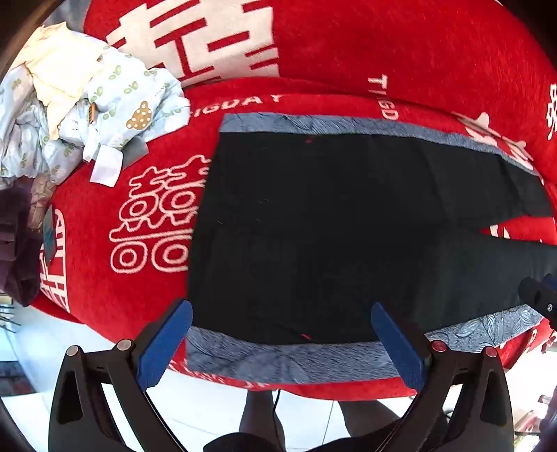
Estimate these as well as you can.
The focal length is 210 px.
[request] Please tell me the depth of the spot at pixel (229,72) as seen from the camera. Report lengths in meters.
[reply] 0.301 meters.
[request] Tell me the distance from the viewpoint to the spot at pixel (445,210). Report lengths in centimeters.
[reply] 21.3 centimeters.
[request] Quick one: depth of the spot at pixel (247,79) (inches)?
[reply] 12.5 inches.
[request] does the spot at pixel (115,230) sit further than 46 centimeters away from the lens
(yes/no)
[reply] No.
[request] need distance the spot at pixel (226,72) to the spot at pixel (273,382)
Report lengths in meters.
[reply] 0.471 meters.
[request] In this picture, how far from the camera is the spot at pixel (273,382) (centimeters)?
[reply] 18.1 centimeters.
